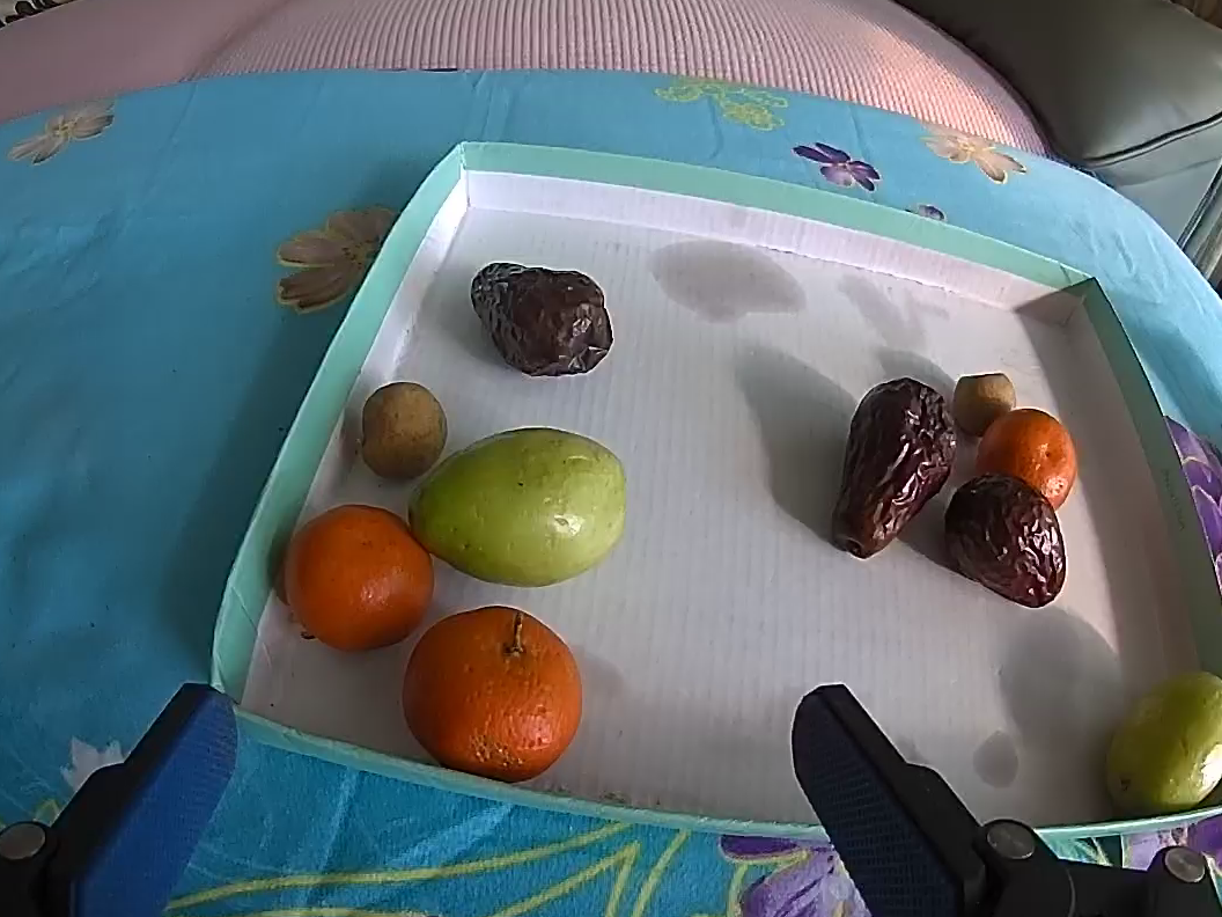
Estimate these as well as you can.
Q1. Which is the closer of the two, the large green fruit or the tray? Answer in a sentence.
A1. The large green fruit is in front.

Q2. Judging by the image, how wide do you think the large green fruit is in cm? No need to be exact. Tell me briefly.
A2. Probably around 5 centimeters.

